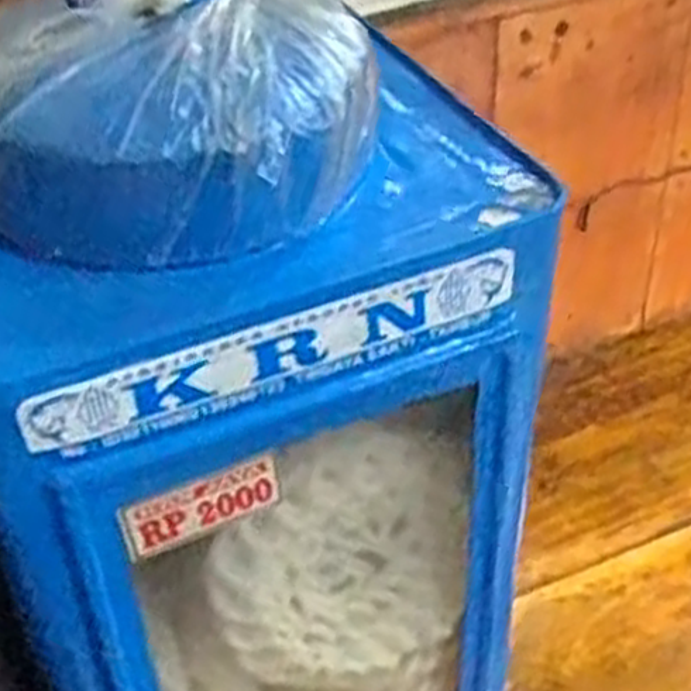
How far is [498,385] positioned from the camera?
16.72 inches

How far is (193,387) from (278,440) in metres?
0.045

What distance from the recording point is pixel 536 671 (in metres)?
0.645

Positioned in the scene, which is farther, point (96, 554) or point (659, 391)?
point (659, 391)

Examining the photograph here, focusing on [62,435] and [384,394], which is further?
[384,394]

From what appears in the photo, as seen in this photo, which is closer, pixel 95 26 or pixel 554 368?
pixel 95 26

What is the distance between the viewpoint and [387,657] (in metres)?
0.522

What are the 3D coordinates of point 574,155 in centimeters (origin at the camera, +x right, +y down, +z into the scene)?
(15.5, -12.9, 74.5)

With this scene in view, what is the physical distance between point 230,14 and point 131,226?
0.083 metres

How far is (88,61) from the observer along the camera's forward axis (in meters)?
0.371

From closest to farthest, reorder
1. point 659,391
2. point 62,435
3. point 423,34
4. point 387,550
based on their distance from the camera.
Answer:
point 62,435
point 387,550
point 423,34
point 659,391

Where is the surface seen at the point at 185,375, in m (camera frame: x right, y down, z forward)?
(-0.053, 0.010, 0.358)

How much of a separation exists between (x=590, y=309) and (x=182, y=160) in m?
0.532

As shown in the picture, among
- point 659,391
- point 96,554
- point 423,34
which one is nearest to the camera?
point 96,554

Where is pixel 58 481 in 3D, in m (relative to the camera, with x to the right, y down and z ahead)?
(-0.097, 0.046, 0.362)

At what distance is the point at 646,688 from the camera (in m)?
0.635

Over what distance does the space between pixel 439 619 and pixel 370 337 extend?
0.656ft

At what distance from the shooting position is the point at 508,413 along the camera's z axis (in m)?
0.444

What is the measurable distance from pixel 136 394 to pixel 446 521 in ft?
0.618

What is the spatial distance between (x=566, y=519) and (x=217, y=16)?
1.507 ft

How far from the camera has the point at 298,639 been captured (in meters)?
0.500

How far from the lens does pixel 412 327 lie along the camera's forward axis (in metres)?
0.390

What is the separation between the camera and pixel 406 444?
0.461 m
